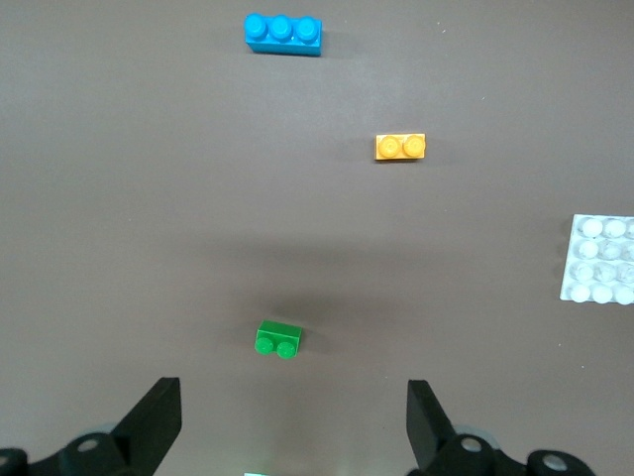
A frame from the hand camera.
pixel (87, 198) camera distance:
0.56 m.
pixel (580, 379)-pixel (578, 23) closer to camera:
Pixel (578, 23).
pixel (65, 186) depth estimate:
0.56 m.
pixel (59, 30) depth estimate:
0.52 m.
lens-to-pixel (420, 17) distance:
0.49 m.
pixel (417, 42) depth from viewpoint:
0.50 m.
